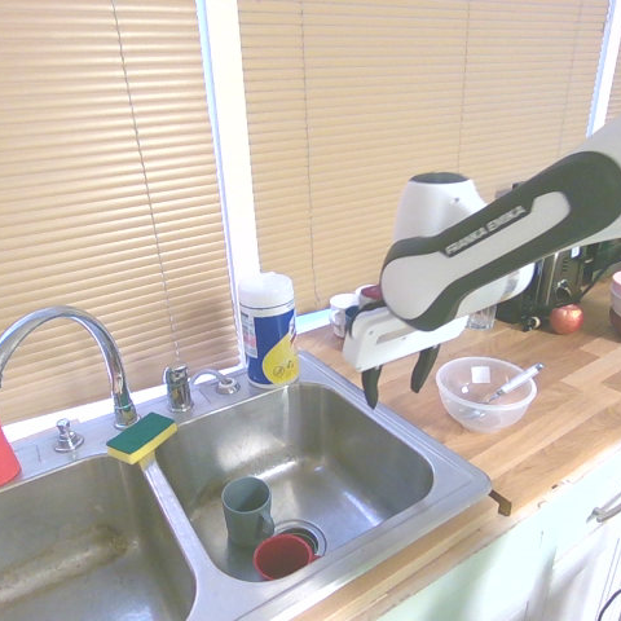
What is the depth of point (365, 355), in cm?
68.0
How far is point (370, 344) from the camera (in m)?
0.68
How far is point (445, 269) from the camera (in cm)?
48.5
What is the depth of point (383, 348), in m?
0.69
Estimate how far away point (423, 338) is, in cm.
72.5
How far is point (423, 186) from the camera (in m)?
0.59
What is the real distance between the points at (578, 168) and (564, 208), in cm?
3.0
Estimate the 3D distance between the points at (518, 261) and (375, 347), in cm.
27.8
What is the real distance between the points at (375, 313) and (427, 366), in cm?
16.7
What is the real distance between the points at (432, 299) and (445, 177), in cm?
17.8
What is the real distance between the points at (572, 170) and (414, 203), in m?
0.23
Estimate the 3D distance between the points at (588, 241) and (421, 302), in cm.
15.7
